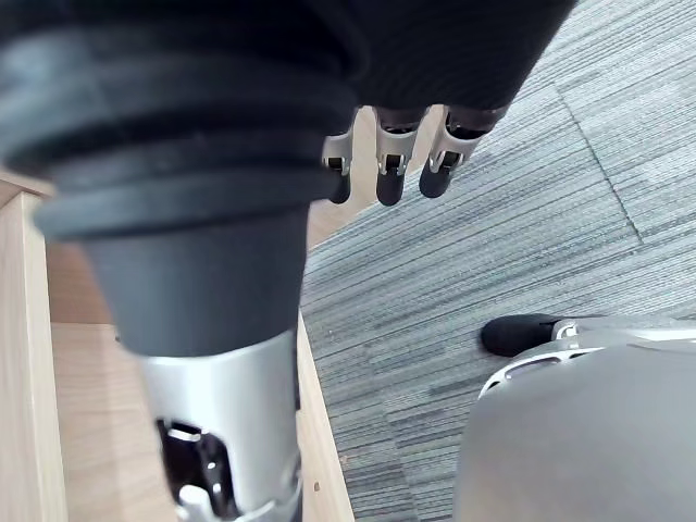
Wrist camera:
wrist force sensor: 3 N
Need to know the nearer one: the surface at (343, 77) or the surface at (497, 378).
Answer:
The surface at (343, 77)
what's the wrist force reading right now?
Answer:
3 N
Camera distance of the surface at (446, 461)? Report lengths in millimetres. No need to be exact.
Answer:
555 mm
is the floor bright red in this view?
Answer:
No, it's grey.
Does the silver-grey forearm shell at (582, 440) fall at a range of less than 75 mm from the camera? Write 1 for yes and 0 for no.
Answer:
0
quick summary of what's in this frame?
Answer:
A close-up of black and silver robotic fingers, with light wooden panels and a patterned floor behind them.
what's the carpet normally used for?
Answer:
It covers a floor to make it softer and quieter to walk on.
